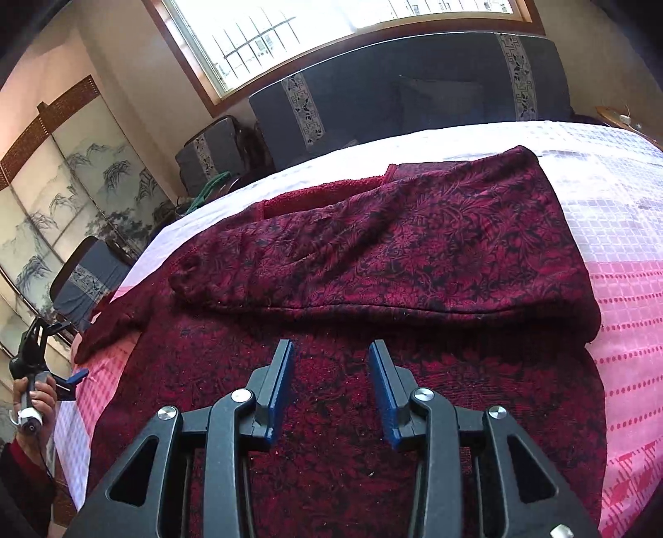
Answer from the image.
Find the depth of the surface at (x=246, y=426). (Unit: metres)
It's about 0.065 metres away.

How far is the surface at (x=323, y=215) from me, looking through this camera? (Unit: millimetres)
Close to 226 millimetres.

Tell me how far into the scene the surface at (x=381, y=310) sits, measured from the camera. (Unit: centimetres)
13.7 centimetres from the camera.

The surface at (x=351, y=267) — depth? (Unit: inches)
That's 7.0 inches.

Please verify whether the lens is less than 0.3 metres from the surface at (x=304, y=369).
yes

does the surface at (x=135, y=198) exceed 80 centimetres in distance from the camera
yes

